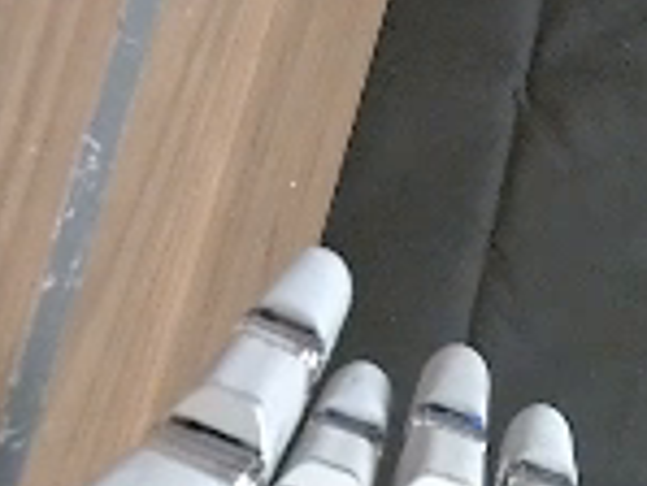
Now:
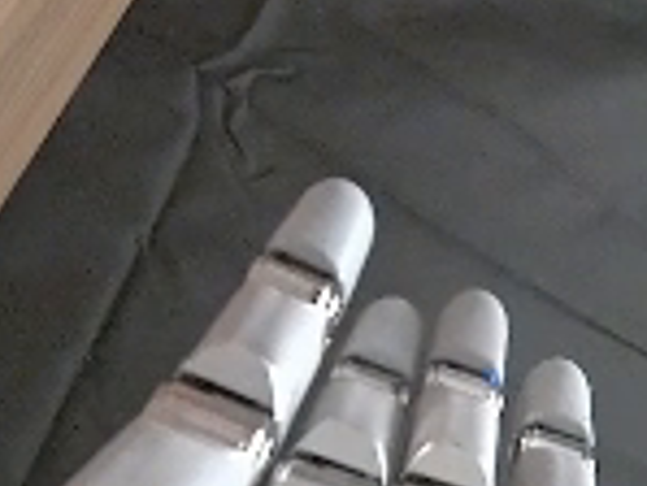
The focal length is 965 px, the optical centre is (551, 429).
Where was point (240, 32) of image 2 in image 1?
out of view
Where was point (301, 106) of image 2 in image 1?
out of view
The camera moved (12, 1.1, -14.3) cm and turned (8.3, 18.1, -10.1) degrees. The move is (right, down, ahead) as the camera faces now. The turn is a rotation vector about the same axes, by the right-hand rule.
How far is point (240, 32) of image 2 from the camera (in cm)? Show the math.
Match in image 1: out of view, so can't triangulate
Depth by eye ~ 70.6 cm
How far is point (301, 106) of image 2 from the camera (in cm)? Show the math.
Match in image 1: out of view, so can't triangulate
Depth by eye ~ 71.8 cm
